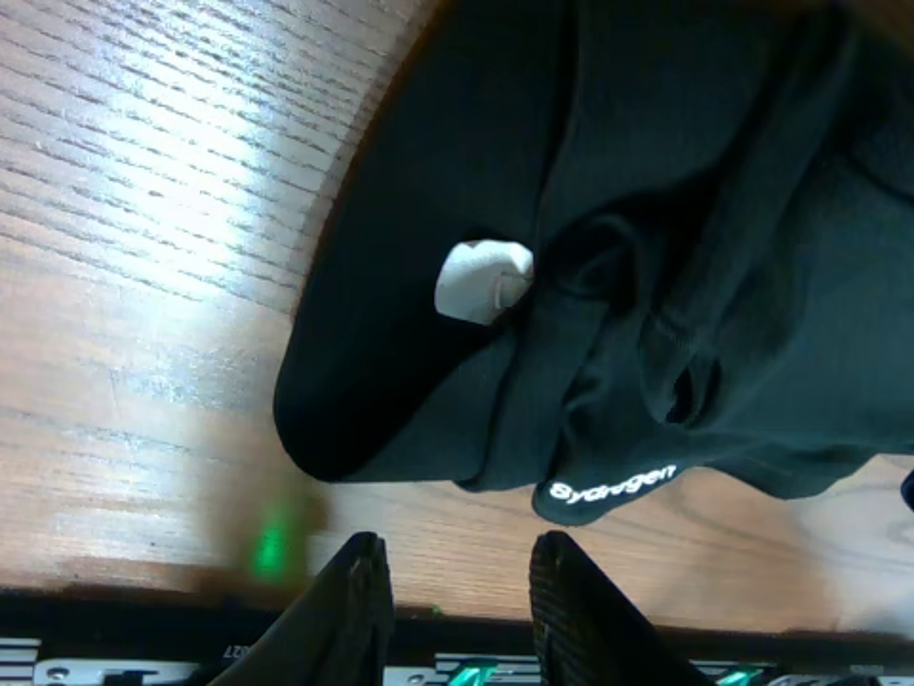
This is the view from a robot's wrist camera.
To center the fabric at pixel (789, 317) on the gripper's axis, what sideways and vertical motion is required?
Slide 9.1cm to the right and 0.4cm up.
How far must I push the gripper forward so the fingertips line up with the fabric at pixel (789, 317)?
8.5cm from the fingertips.
How far do I need to slide sideways to line up with the white tag?
About 0.7cm to the right.
Along the approach vector, what's the offset from the TCP to the white logo at pixel (564, 494)?
Approx. 9.8cm.
Give the along-axis distance from the fingertip plane to the white tag.
Approx. 9.1cm.
Relative to the claw's center line in the wrist camera, how far up or down is the white tag?
Jog 1.2cm up.
How far to the left or right of where the gripper is pointing is the white logo at pixel (564, 494)?
3.6cm to the right.
